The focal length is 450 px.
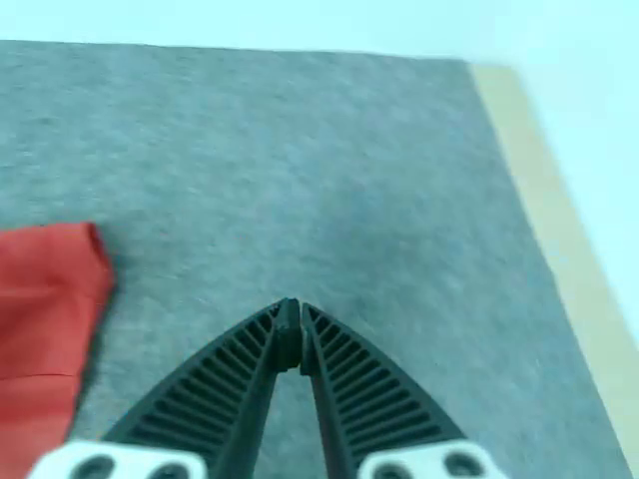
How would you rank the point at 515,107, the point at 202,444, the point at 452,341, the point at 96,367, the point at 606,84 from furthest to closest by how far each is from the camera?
the point at 515,107 > the point at 606,84 > the point at 452,341 > the point at 96,367 > the point at 202,444

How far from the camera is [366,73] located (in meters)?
0.53

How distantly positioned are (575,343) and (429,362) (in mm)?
159

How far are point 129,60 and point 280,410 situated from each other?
36.3 centimetres

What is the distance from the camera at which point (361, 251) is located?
0.42 m

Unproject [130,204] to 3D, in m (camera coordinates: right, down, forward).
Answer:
(-0.171, -0.031, 0.387)

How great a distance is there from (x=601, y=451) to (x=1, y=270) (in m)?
0.52

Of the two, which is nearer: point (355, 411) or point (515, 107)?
point (355, 411)

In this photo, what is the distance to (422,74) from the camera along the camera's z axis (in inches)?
21.59

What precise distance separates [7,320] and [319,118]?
0.33 metres

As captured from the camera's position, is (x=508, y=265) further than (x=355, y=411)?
Yes

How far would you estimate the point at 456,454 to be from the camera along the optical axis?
0.08 m

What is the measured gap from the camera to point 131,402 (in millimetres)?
328

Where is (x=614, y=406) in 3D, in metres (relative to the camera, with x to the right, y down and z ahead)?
(0.269, 0.158, 0.426)

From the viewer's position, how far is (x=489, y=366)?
0.41 metres

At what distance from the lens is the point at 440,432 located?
83 millimetres

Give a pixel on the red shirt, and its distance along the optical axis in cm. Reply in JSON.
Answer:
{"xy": [43, 289], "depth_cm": 34.1}

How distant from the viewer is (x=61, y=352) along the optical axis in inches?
12.87
